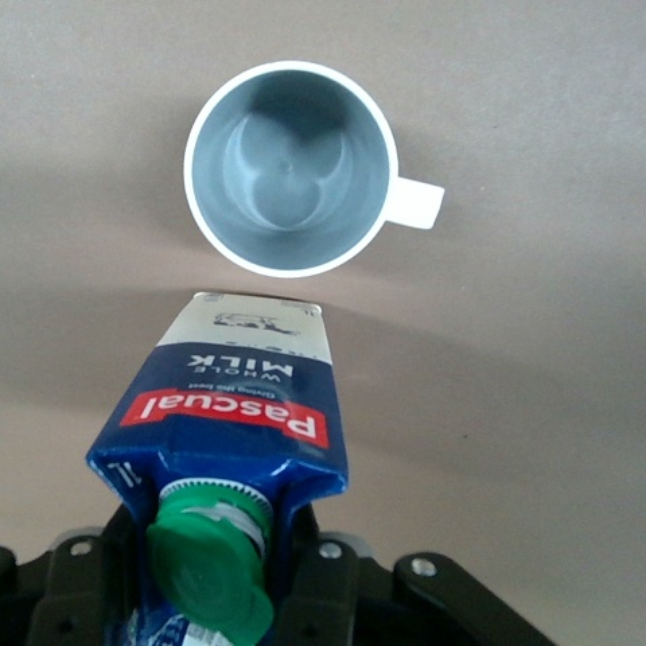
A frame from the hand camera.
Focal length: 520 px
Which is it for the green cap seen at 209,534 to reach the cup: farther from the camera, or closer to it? farther
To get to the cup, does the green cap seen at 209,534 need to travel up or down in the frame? up
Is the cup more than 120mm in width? no
